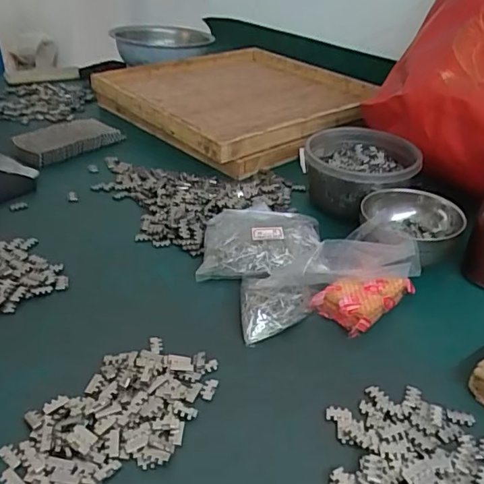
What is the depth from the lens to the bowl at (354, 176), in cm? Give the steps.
Edges: (305, 164), (423, 164)
Actual size across the view ~ 15.4 cm
Size in pixels = 423 - 305 = 118 px
Focal length ~ 510 px
Distance = focal length * actual size / size in pixels = 510 * 15.4 / 118 = 66.6 cm
